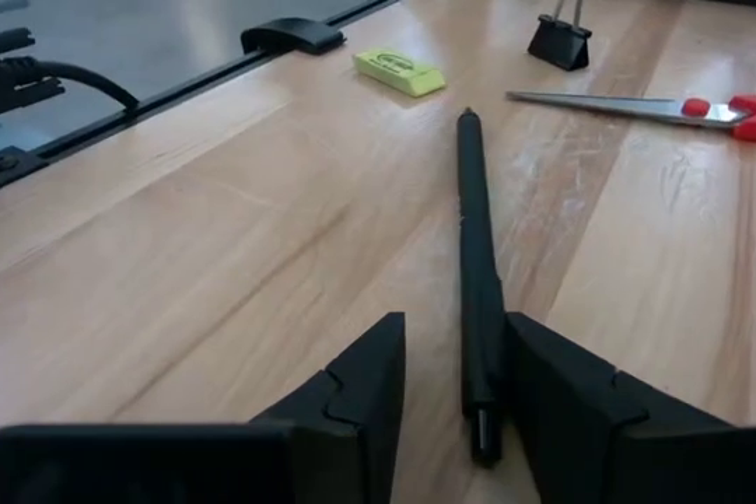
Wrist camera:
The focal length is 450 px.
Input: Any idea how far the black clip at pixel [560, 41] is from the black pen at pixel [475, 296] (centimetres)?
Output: 18.5
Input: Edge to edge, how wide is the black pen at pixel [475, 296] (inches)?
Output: 0.4
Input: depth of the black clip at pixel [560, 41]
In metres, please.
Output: 0.237
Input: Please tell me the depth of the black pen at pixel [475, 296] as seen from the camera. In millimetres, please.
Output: 115
